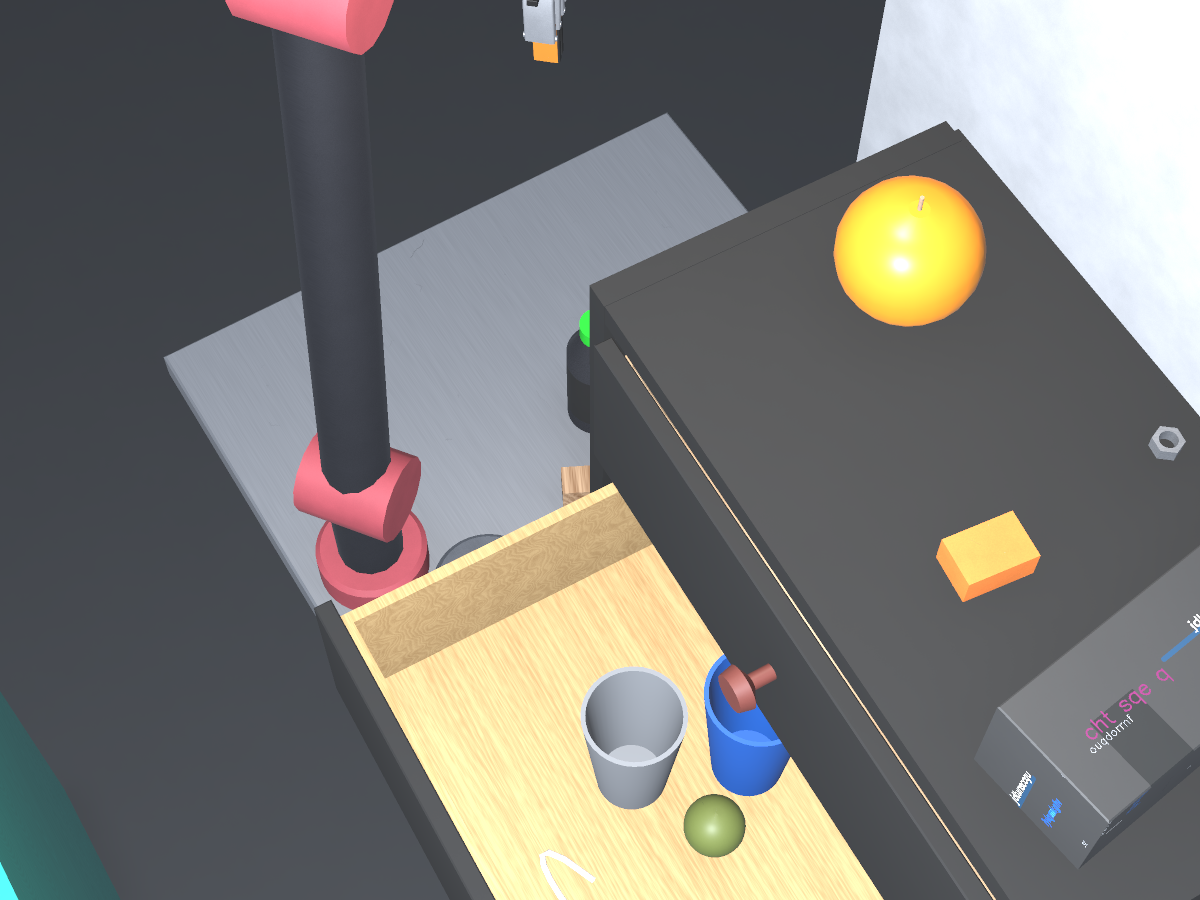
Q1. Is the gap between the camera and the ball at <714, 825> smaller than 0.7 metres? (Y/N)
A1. N

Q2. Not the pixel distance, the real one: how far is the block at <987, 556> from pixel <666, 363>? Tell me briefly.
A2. A string stretched from the block at <987, 556> to pixel <666, 363> would measure 0.21 metres.

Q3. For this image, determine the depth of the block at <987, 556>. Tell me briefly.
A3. The block at <987, 556> has a depth from the camera of 1.03 metres.

